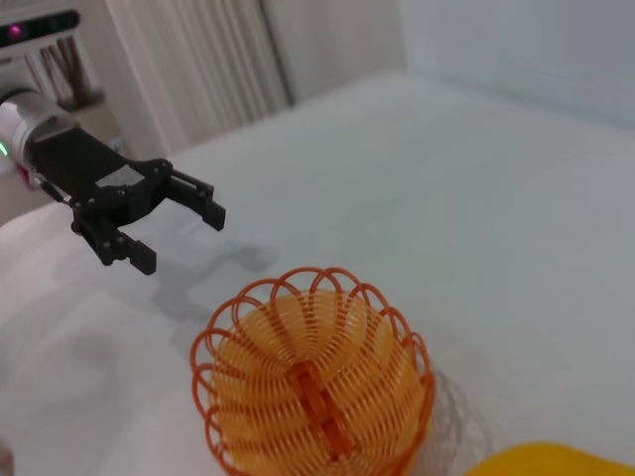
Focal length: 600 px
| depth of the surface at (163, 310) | 49.9 centimeters |
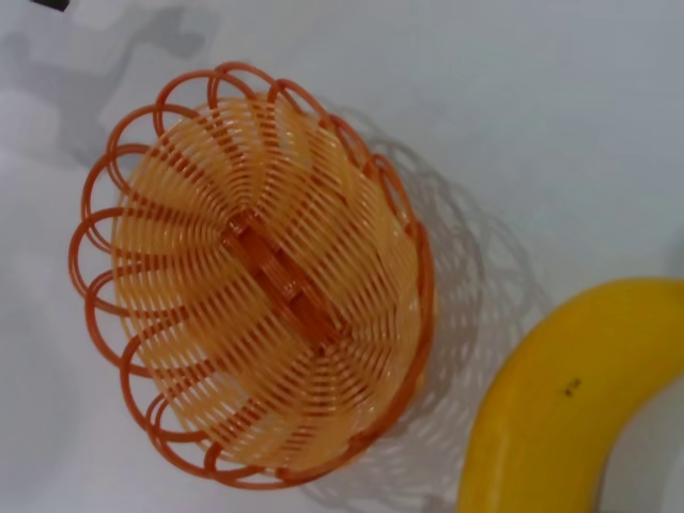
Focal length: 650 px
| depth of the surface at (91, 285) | 31.4 centimeters |
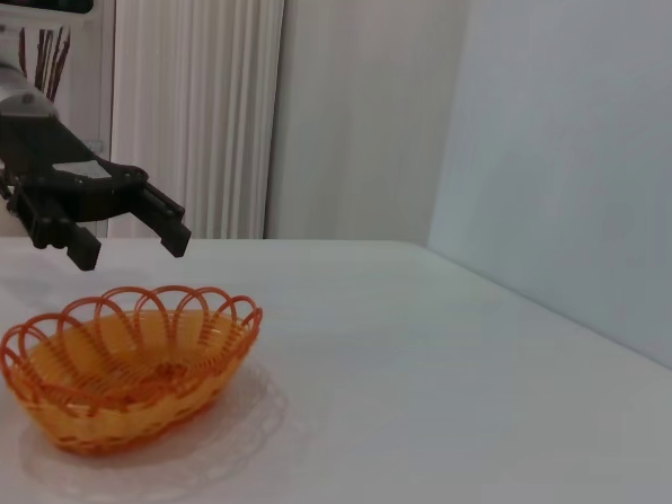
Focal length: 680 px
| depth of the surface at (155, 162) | 184.6 centimeters |
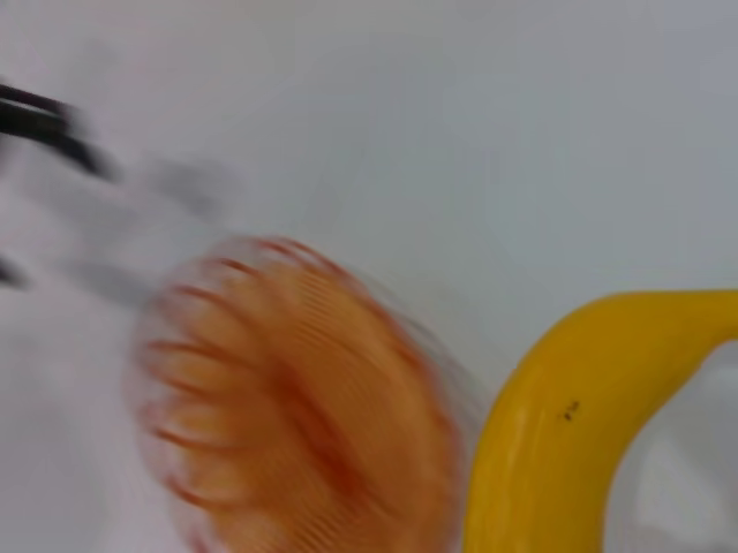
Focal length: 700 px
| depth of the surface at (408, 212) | 39.5 centimeters |
